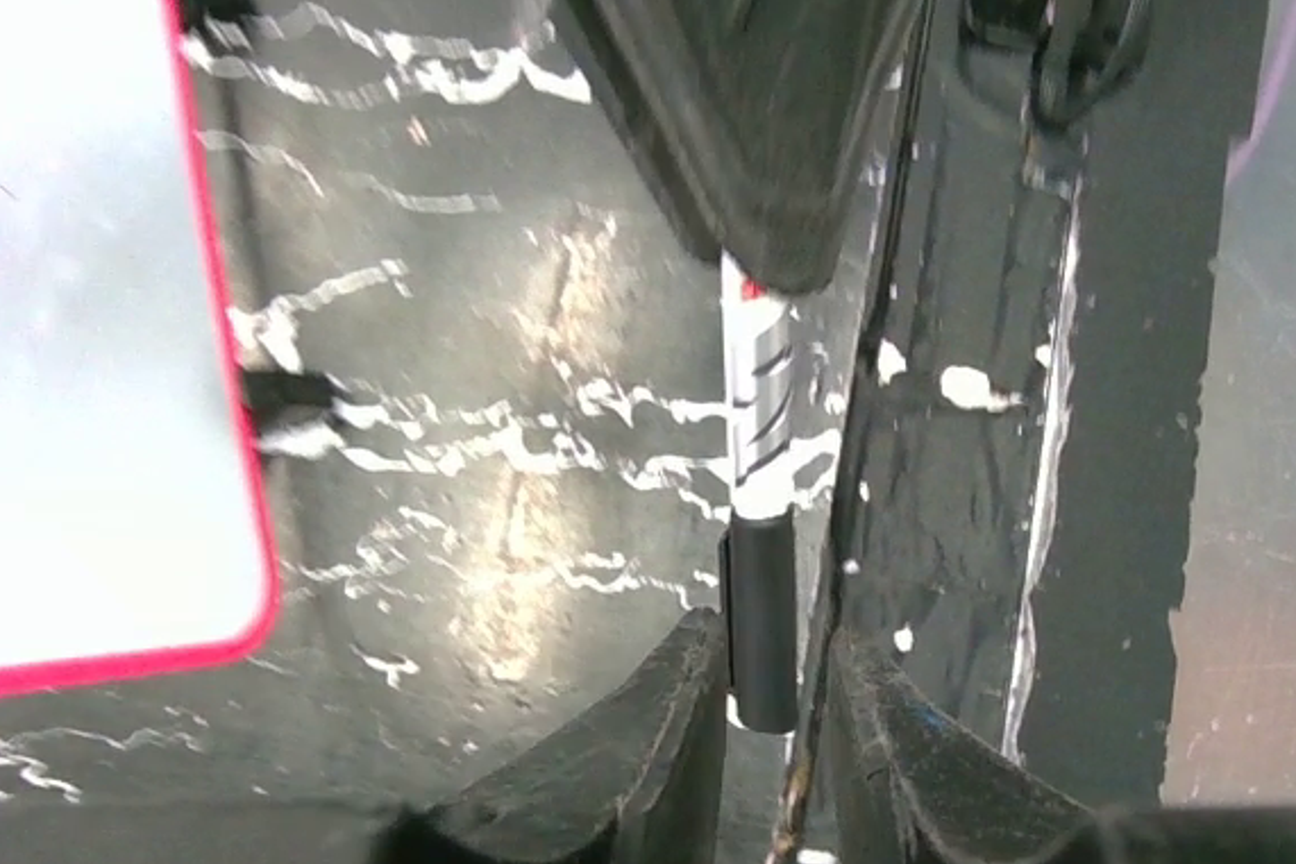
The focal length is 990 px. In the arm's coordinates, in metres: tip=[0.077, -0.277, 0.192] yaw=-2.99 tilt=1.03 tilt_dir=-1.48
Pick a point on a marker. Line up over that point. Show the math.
Marker: at (754, 549)
Where the gripper would land: (766, 631)
Error right in the picture ≈ -0.002 m
Error up in the picture ≈ 0.012 m
Picture right, in the arm's axes = (cos(yaw), sin(yaw)) = (cos(-2.99), sin(-2.99)) = (-0.989, -0.151)
Picture up, in the arm's axes = (-sin(yaw), cos(yaw)) = (0.151, -0.989)
Move = error right × picture right + error up × picture up = -0.002 × (-0.989, -0.151) + 0.012 × (0.151, -0.989) = (0.004, -0.012) m
New position = tip + move = (0.077, -0.277) + (0.004, -0.012) = (0.081, -0.289) m
Distance to move = √(0.004² + (-0.012)²) = 0.013 m
Already lined up (within 0.02 m)? 0.013 < 0.02, so yes
